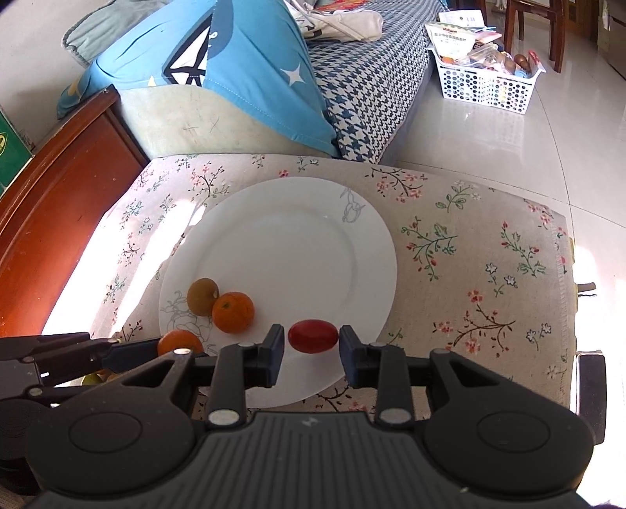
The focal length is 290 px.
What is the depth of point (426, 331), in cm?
18.4
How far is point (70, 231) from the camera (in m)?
0.330
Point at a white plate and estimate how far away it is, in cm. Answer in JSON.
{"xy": [301, 244], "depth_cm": 24.1}
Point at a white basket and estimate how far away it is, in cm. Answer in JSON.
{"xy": [509, 92], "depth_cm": 71.0}
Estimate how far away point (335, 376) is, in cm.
17.0
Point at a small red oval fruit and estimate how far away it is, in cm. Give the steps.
Position in the image: (309, 336)
Edges: (313, 319), (313, 353)
Size in pixels = 353 - 319 = 34 px
Actual size ≈ 1.8 cm
Depth = focal length × actual size / size in pixels = 290 × 1.8 / 34 = 15.4 cm
